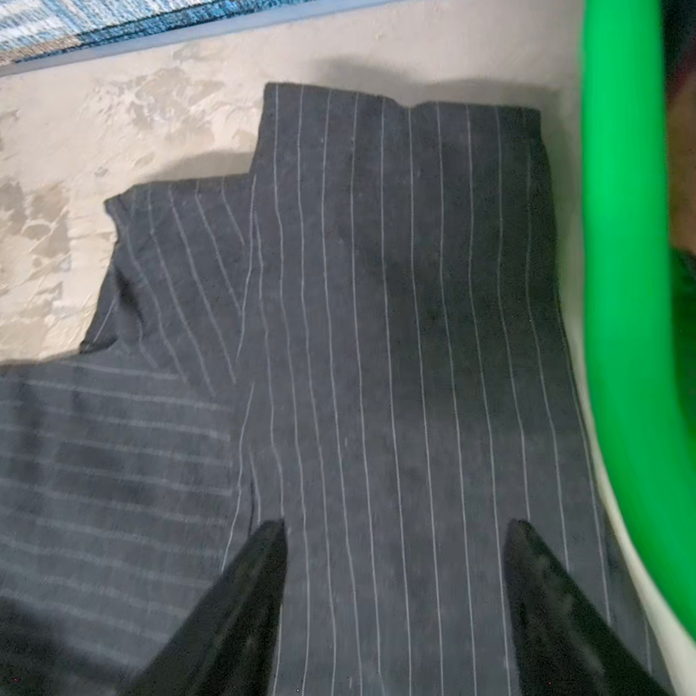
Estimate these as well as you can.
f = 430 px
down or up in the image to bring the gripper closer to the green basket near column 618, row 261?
up

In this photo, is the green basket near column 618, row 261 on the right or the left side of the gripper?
right

